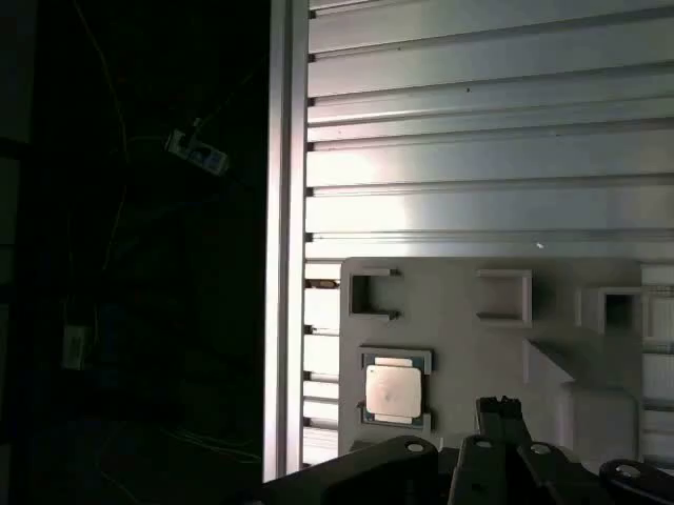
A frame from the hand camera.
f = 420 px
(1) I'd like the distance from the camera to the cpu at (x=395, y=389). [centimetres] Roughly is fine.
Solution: Its depth is about 32 centimetres.
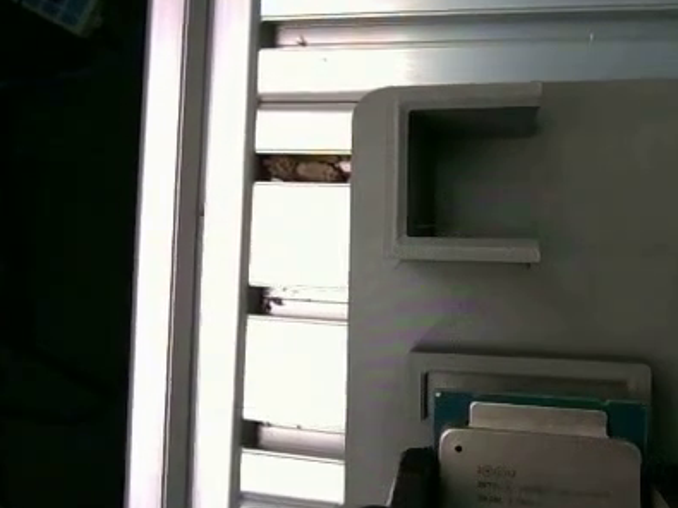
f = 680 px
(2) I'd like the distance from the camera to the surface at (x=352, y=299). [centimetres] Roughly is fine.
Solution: Its depth is about 19 centimetres.
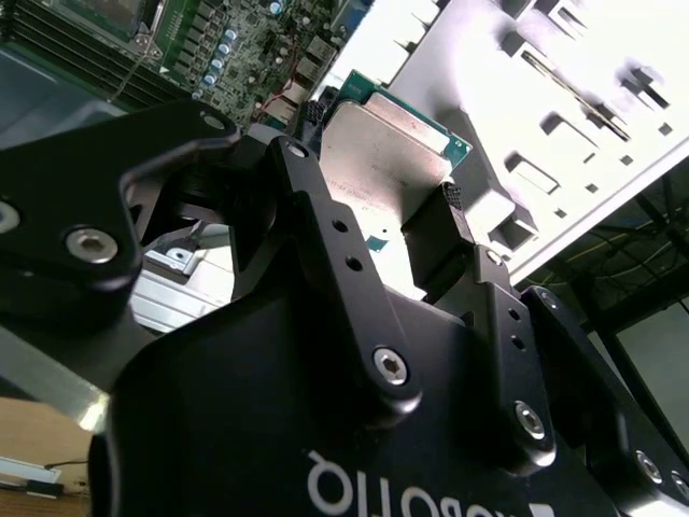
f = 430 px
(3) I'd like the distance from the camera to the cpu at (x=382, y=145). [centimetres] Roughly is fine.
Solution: Its depth is about 15 centimetres.
